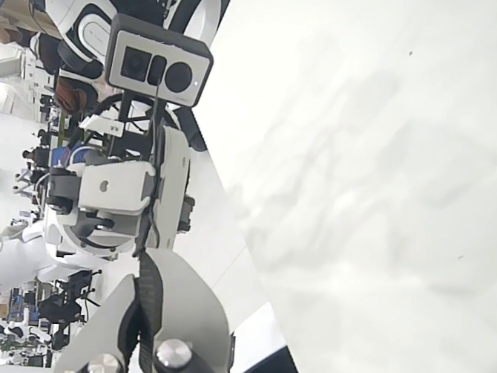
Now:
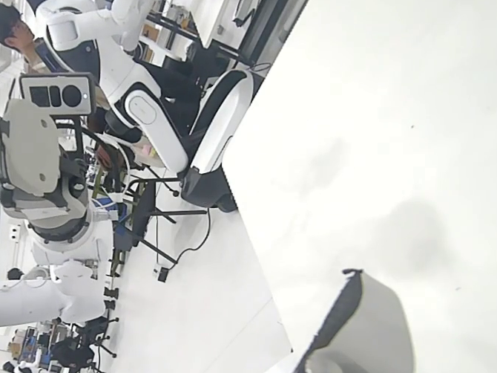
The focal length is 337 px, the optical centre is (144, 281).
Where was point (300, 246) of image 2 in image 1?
[280, 204]
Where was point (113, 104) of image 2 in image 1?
[65, 33]
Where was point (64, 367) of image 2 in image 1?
[54, 323]
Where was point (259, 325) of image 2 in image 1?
[241, 266]
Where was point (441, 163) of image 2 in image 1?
[445, 102]
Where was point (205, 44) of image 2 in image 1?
out of view
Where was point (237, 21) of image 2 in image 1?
out of view
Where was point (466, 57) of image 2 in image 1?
out of view
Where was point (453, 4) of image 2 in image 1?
out of view
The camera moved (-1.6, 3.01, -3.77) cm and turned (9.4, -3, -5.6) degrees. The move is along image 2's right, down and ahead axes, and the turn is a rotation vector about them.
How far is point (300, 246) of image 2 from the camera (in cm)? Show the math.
Same point in image 1: (280, 204)
Lens distortion: small
With the camera's turn undone = (280, 204) rotated by (-9.4, 3, 5.6) degrees = (302, 274)
Disparity in y = 274 − 246 = 28 px
Pixels from centre = 274 − 281 = -7 px
Depth = (focal length × move down − pixels from centre × move ahead) ÷ disparity = (337 × 3.01 − (-7) × (-3.77)) ÷ 28 = (1014.37 − 26.39) ÷ 28 = 987.98 ÷ 28 = 35.3 cm
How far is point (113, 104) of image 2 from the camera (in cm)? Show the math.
Same point in image 1: (65, 33)
Lens distortion: small
With the camera's turn undone = (65, 33) rotated by (-9.4, 3, 5.6) degrees = (110, 106)
Disparity in x = 110 − 113 = -3 px, too small to triangulate
Estimated depth ≈ 167.2 cm
